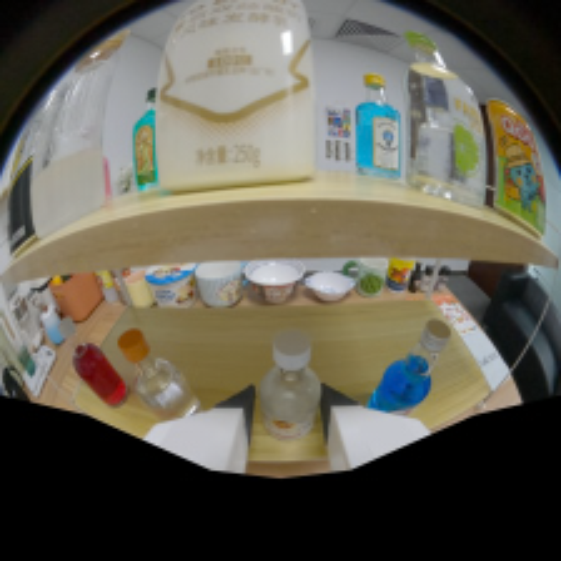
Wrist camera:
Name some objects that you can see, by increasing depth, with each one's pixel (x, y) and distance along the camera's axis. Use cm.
clear bottle with orange cap: [159, 384], 11.0 cm
blue liquid bottle: [404, 384], 11.3 cm
blue liquid bottle: [376, 121], 11.3 cm
blue liquid bottle: [144, 133], 11.6 cm
instant noodle cup: [171, 286], 47.8 cm
blue and white cup: [219, 284], 49.1 cm
colorful snack canister: [399, 269], 53.3 cm
white bowl: [274, 281], 53.5 cm
white bowl: [329, 286], 57.5 cm

